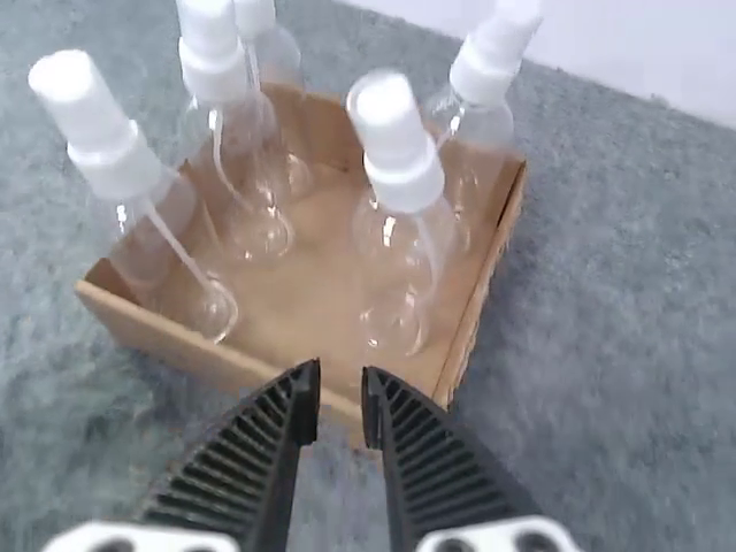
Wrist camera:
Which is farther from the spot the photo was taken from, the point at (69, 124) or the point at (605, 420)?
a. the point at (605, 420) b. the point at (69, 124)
a
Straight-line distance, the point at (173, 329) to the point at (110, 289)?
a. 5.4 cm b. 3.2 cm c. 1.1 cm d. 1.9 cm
a
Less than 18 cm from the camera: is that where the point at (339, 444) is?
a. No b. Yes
a
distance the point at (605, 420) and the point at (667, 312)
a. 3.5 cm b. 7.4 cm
b
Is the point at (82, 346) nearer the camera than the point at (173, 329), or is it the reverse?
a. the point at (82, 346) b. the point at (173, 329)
b
